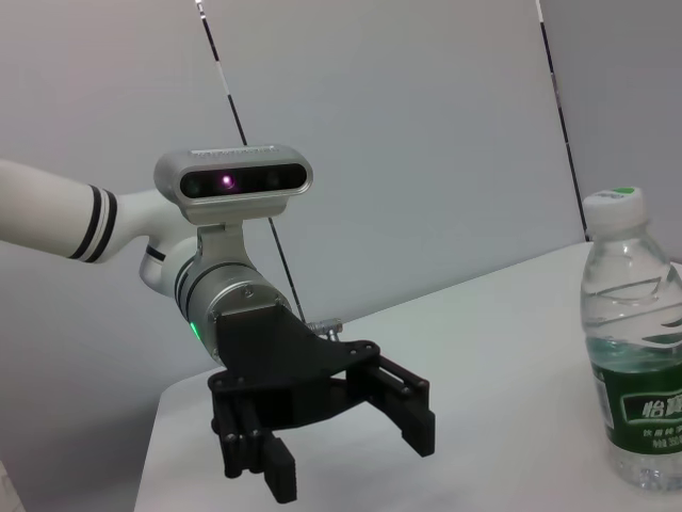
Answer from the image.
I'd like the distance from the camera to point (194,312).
about 37.4cm
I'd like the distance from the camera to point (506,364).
about 59.4cm
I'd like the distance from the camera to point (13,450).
about 79.7cm
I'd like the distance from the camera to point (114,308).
about 78.4cm
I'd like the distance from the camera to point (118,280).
about 78.0cm
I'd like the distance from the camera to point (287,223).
about 81.3cm
